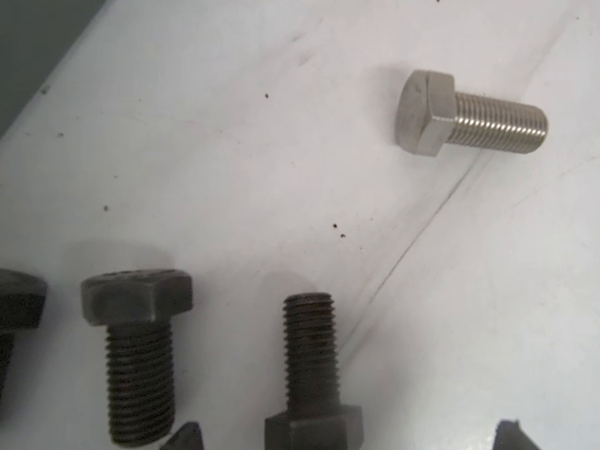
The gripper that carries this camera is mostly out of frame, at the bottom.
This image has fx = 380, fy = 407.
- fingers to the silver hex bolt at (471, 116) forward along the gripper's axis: 6.2 cm
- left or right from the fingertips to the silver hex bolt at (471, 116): right
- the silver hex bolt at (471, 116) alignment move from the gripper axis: 4.0 cm to the right, then 6.3 cm up
